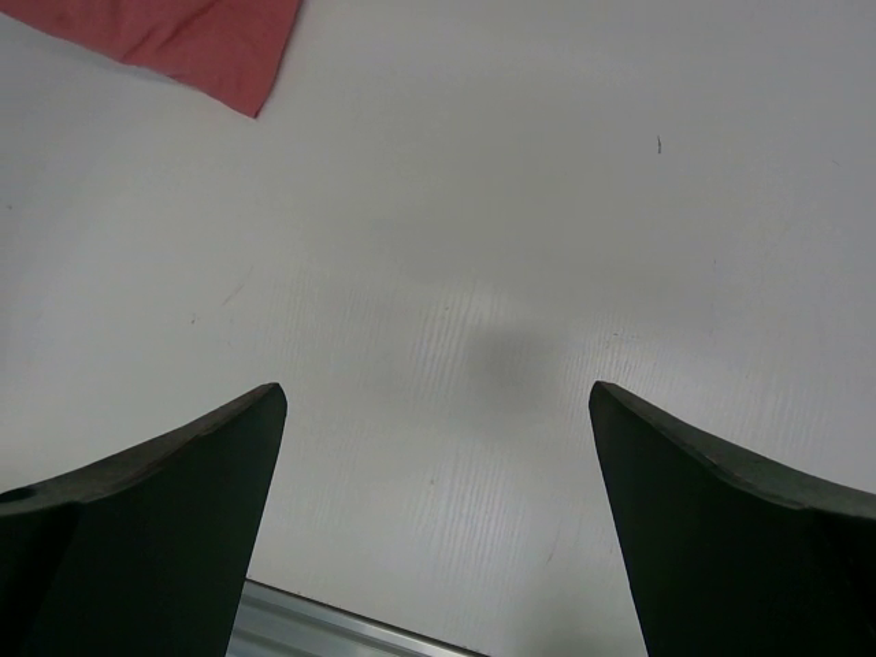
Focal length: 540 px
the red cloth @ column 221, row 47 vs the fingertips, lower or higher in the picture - Higher.
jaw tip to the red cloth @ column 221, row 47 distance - 42.9 cm.
